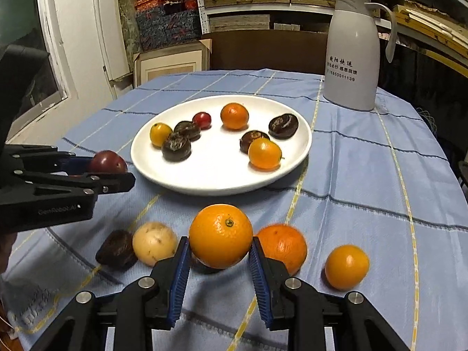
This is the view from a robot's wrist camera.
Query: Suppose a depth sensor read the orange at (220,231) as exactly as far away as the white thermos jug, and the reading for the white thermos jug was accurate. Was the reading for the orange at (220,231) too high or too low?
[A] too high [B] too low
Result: A
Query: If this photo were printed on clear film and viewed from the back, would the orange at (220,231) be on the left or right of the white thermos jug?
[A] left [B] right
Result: B
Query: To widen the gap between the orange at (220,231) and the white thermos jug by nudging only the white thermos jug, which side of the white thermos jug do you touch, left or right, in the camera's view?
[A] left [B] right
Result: A
